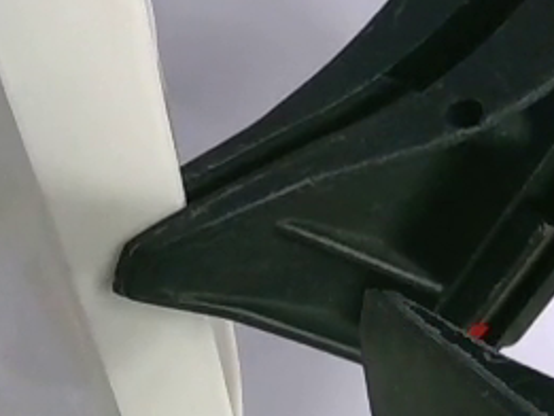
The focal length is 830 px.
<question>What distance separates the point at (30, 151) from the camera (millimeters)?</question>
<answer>~140 mm</answer>
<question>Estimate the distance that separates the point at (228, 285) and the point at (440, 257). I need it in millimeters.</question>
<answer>~53 mm</answer>
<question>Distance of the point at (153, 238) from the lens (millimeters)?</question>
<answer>~165 mm</answer>
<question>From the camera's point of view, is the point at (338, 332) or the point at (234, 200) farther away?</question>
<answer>the point at (338, 332)</answer>
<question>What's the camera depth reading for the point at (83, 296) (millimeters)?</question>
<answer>~166 mm</answer>
